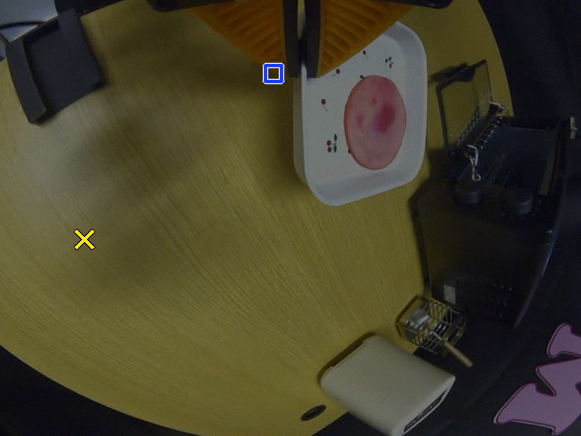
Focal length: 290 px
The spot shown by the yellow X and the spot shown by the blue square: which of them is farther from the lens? the spot shown by the blue square
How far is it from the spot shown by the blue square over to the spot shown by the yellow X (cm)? 21 cm
